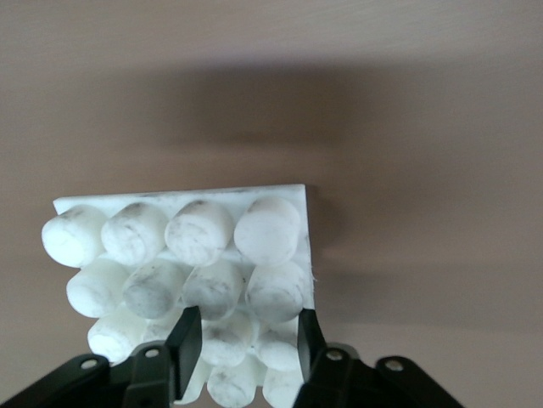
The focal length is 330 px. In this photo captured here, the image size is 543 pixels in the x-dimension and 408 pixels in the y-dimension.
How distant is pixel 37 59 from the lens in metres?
0.149

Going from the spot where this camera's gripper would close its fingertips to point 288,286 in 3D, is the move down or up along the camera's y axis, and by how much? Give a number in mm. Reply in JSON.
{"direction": "up", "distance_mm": 23}

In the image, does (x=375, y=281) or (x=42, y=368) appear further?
(x=42, y=368)

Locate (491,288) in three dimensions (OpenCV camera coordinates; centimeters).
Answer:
(10.8, 4.1, 16.0)

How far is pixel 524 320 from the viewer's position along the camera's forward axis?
0.541 feet

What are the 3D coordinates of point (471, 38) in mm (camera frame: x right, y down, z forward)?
(73, -62, 121)

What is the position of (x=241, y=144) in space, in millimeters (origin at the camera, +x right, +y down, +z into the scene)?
(-15, -28, 151)

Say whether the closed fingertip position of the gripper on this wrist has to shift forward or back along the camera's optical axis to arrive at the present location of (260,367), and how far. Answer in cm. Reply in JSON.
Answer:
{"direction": "forward", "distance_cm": 1.9}

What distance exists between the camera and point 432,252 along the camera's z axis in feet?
0.516

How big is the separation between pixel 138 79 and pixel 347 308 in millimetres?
154

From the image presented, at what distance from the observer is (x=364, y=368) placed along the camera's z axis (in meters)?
0.113

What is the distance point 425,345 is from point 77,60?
0.742 feet

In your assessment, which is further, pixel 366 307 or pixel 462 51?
pixel 366 307

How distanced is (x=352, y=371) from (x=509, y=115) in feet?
0.377

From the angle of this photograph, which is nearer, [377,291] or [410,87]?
[410,87]

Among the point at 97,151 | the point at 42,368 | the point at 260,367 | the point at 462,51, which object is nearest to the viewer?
the point at 462,51

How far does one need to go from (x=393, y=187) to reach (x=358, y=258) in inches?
1.60

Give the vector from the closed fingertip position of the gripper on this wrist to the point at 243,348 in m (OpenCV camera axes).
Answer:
(-0.005, 0.013, 0.002)

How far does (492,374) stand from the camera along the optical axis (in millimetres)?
182

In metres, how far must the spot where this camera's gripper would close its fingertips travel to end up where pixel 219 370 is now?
0.036

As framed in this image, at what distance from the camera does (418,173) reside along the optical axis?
143 mm

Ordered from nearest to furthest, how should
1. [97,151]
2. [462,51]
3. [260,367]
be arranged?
[462,51], [97,151], [260,367]

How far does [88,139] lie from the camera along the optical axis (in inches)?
6.35

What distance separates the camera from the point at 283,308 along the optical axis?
0.490ft

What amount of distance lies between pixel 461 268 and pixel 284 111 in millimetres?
113

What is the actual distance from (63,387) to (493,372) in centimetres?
20.7

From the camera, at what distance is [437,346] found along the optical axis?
0.180m
